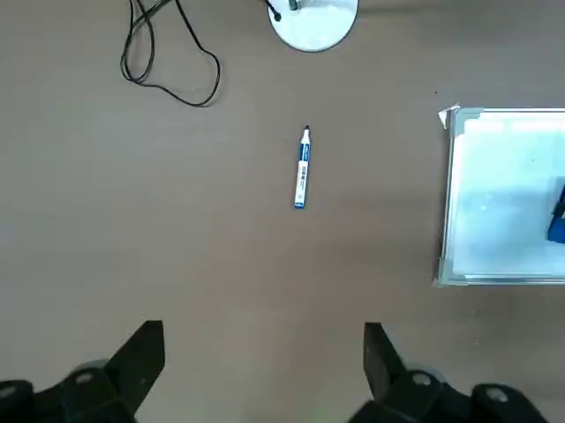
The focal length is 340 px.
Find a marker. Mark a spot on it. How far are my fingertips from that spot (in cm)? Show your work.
Where the fingertips would meet: at (265, 327), depth ≈ 15.6 cm
Marker: at (305, 143), depth ≈ 56.3 cm
Ahead = object depth - fingertip depth = 56.3 - 15.6 = 40.7 cm
Right of the fingertips ≈ 4.3 cm
Down from the fingertips ≈ -17.1 cm
Total distance = √(ahead² + right² + down²) = √(40.7² + 4.3² + (-17.1)²) = 44.4 cm
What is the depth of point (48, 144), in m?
0.583
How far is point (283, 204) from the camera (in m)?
0.587
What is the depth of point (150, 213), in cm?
59.5
